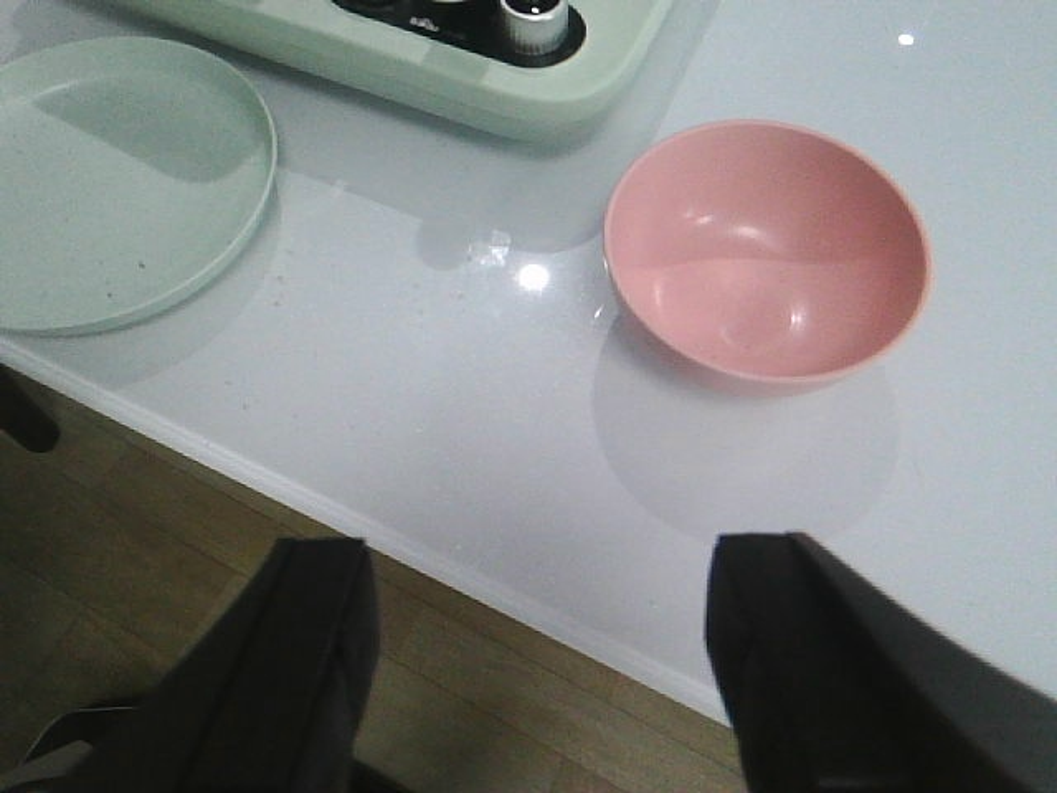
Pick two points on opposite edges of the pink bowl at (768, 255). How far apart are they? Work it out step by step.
True size: about 12.9 cm
Opposite edges: (639, 160), (892, 342)
Apparent size = sqrt((892 - 639)^2 + (342 - 160)^2) = 312 px
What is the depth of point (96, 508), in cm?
116.4
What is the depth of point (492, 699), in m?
1.03
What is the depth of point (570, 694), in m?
1.04
